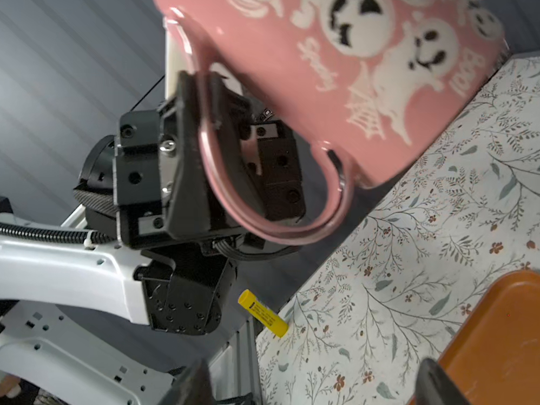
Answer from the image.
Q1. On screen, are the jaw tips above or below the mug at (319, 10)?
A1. Below

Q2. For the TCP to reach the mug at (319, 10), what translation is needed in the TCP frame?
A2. Right 0.3 cm, then up 7.8 cm, then forward 6.4 cm

